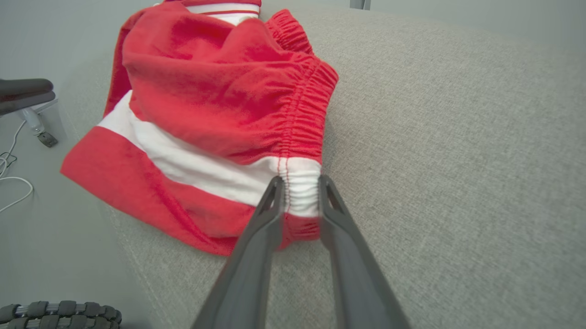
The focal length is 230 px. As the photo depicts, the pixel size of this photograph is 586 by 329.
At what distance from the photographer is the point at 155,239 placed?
0.147 m

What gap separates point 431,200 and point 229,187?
10.3 cm

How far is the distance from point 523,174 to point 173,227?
0.618 ft

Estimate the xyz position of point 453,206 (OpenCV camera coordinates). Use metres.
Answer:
(0.080, 0.021, 0.111)

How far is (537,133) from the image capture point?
13.1cm

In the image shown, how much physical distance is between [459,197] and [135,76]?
0.185m

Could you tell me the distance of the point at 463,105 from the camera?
153 mm

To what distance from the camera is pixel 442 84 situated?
172 millimetres

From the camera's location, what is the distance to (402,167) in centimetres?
12.8

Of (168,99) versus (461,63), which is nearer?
(168,99)

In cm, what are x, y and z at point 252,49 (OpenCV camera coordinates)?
(-2.0, -5.7, 11.2)

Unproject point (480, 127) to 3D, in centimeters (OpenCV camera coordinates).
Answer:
(11.7, -2.3, 13.9)

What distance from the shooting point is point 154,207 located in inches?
4.90

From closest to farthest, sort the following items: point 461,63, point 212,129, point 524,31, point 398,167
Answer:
point 212,129
point 398,167
point 461,63
point 524,31

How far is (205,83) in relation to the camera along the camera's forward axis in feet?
0.357

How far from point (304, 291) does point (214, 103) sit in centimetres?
10.0

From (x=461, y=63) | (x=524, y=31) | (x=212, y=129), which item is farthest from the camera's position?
(x=524, y=31)

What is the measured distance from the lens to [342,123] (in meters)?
0.157

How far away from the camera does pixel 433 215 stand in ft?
0.360

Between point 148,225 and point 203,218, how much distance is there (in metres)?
0.065

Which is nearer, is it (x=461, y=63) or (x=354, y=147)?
(x=354, y=147)

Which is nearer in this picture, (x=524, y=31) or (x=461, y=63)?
(x=461, y=63)

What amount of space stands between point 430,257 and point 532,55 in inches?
8.97
